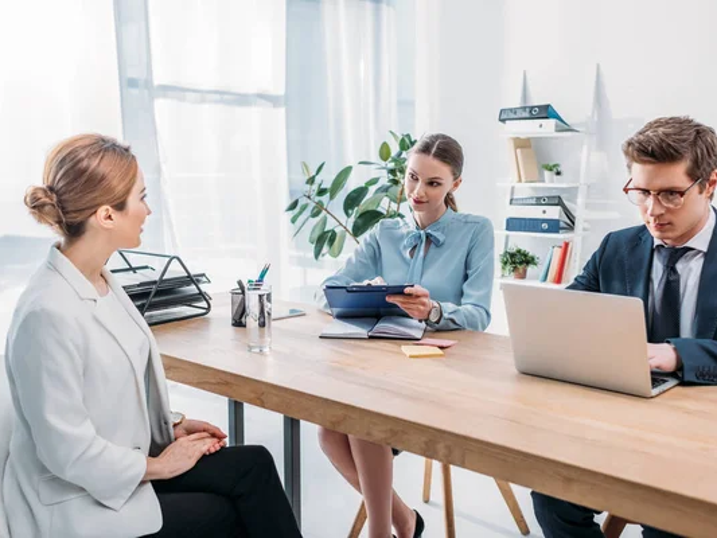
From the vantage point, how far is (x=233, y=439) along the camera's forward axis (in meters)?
2.04

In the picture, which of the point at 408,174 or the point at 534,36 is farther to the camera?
the point at 534,36

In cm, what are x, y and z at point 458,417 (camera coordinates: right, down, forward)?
(17, 26, 127)

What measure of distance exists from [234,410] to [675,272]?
1.18m

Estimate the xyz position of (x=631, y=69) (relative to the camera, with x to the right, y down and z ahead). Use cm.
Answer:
(139, -101, 372)

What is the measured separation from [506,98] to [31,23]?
2494 millimetres

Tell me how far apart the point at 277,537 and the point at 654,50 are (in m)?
3.16

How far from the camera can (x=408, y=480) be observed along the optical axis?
2.74m

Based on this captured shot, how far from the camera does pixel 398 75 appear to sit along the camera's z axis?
462 cm

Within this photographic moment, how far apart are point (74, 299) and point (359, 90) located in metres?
3.32

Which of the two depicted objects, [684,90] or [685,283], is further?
[684,90]

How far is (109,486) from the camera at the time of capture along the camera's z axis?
126cm

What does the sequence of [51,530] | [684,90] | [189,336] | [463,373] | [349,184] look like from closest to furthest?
[51,530], [463,373], [189,336], [684,90], [349,184]

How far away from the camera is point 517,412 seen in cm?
129

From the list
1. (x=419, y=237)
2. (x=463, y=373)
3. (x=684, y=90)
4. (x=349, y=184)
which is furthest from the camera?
(x=349, y=184)

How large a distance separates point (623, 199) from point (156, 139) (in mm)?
2361

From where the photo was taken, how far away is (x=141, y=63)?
3.36 meters

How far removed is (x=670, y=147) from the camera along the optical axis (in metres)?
1.63

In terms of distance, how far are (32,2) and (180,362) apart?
78.2 inches

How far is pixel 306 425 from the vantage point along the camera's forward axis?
340cm

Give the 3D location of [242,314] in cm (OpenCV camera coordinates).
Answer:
(-32, 12, 203)

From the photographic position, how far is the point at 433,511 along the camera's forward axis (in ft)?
8.12

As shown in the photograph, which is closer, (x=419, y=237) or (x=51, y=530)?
(x=51, y=530)
